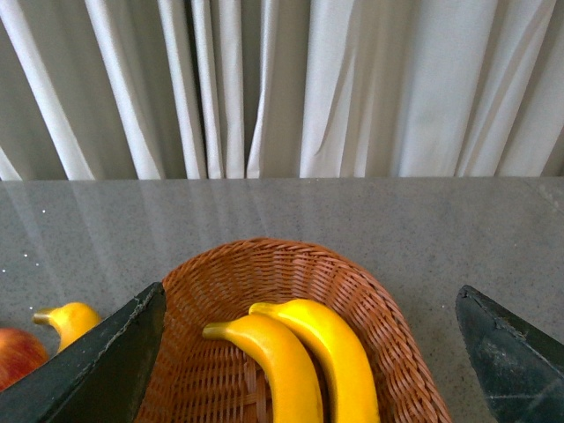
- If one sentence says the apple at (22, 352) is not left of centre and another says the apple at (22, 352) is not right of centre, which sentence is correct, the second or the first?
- The second
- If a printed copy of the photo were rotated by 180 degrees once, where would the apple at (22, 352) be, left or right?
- Right
